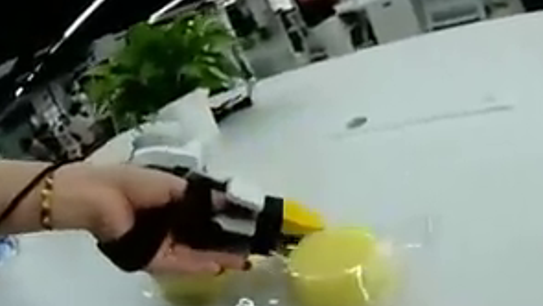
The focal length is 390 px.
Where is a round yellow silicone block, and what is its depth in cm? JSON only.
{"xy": [339, 268], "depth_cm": 27.1}
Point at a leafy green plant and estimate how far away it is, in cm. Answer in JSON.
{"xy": [172, 59], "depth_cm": 76.4}
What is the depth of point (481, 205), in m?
0.324
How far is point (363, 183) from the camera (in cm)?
44.2
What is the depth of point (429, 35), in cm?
99.8
